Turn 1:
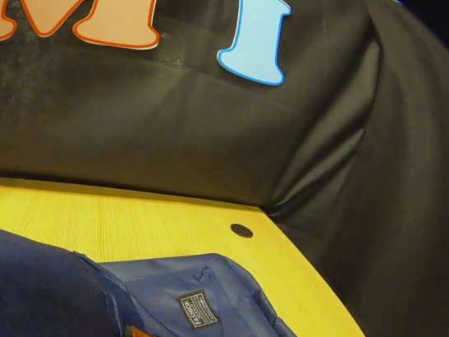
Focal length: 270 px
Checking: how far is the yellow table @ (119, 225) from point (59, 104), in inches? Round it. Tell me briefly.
Estimated: 10 inches.
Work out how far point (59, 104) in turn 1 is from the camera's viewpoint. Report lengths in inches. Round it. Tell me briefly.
It's roughly 15 inches from the lens.
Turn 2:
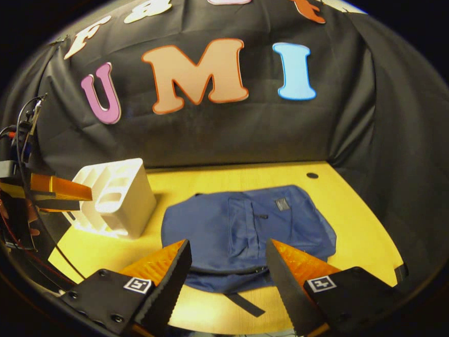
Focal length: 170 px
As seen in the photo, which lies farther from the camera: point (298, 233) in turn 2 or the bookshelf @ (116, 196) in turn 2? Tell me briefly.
The bookshelf @ (116, 196) in turn 2 is the farther one.
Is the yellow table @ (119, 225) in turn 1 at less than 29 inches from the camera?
Yes.
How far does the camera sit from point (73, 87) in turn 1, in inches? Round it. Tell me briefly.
Its depth is about 15 inches.
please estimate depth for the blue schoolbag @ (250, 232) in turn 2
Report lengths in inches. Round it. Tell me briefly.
Somewhere near 13 inches.
